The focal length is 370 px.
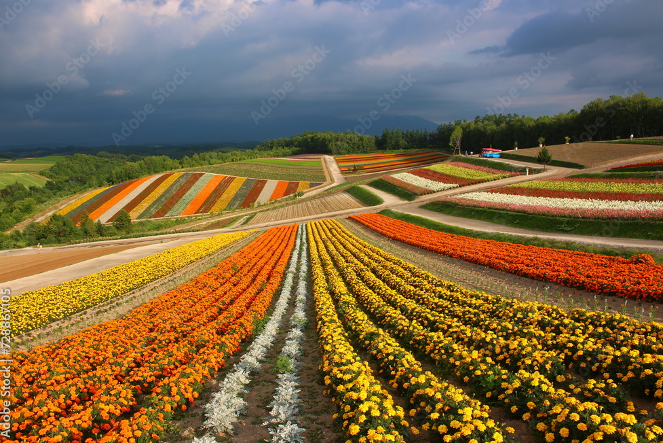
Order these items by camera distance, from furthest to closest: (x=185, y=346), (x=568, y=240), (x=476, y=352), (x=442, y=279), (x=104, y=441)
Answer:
(x=568, y=240) > (x=442, y=279) > (x=185, y=346) > (x=476, y=352) > (x=104, y=441)

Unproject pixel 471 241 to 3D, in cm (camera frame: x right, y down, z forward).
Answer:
(1050, 150, 2755)

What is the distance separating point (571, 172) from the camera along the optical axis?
184ft

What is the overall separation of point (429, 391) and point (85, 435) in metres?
6.99

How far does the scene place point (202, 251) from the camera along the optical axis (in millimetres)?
33196

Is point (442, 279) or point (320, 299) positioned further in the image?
point (442, 279)

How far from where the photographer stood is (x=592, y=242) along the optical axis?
79.5 ft

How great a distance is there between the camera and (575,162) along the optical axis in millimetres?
58777

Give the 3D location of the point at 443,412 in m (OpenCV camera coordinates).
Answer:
(2.13, 3.63, 7.01)

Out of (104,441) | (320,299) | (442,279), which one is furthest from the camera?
(442,279)

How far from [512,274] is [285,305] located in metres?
11.7

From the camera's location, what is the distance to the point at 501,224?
3602 centimetres

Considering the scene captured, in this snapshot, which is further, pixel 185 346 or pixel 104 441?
pixel 185 346

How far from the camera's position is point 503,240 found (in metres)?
28.3

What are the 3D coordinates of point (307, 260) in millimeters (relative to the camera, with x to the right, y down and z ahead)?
(-1918, 3058, 28743)

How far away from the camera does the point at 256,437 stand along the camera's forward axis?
7601 mm

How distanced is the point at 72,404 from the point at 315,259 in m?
19.9

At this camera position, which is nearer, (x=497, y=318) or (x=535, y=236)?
(x=497, y=318)

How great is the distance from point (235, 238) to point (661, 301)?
36465mm

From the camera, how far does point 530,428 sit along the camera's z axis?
6.70 metres

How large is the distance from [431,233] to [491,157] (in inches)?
2167

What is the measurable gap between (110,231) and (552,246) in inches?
2555

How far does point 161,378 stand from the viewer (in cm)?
985
